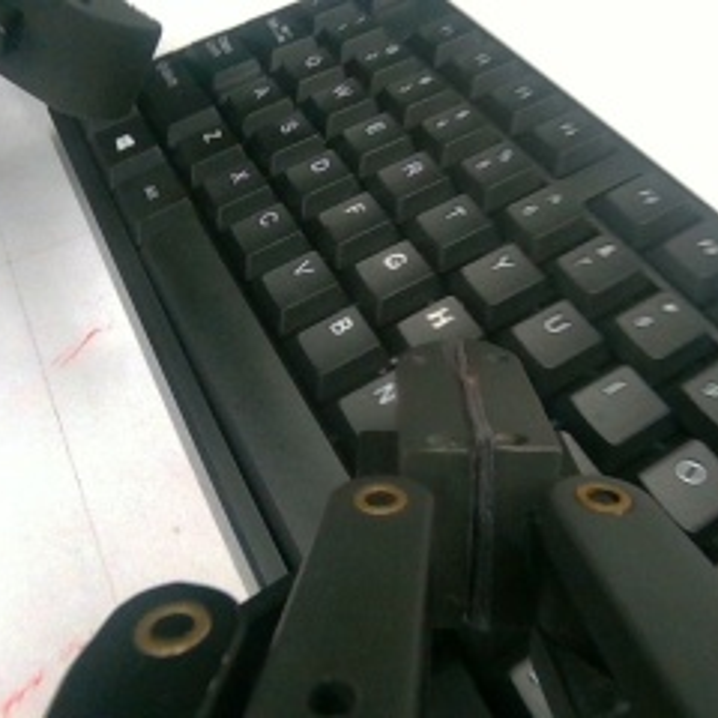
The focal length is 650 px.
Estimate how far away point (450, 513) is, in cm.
7.8
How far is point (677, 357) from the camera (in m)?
0.13
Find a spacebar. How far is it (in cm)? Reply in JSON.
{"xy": [291, 468], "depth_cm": 12.2}
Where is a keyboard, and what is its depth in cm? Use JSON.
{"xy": [360, 195], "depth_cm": 15.6}
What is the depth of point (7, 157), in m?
0.20
